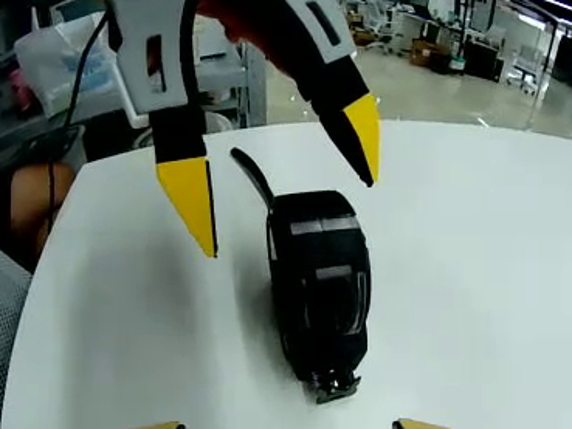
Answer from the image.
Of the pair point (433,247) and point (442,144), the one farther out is point (442,144).
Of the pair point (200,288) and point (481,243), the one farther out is point (481,243).
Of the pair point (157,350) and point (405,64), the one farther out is point (405,64).
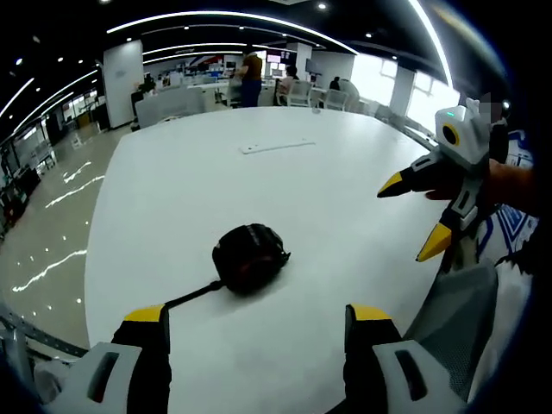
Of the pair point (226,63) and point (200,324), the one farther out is point (226,63).
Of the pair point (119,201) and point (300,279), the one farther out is point (119,201).
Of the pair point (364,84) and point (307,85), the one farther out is point (364,84).
